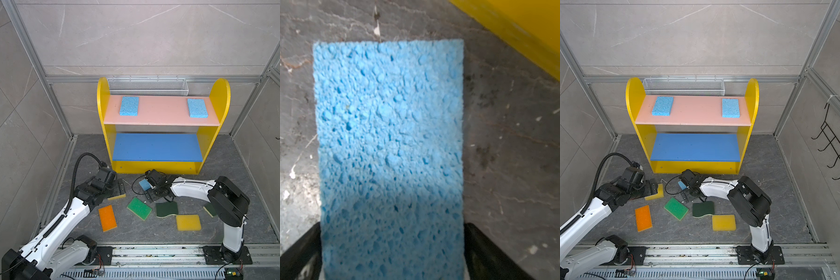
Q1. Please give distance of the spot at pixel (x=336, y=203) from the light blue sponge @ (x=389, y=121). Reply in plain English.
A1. approx 4.6 cm

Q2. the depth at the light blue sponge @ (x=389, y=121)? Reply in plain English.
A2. It's 7.6 cm away.

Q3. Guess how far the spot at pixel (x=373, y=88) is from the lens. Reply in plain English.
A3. It's about 7.4 cm away.

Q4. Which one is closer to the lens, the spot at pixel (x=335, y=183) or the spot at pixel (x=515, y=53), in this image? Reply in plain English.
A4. That's the spot at pixel (x=335, y=183).

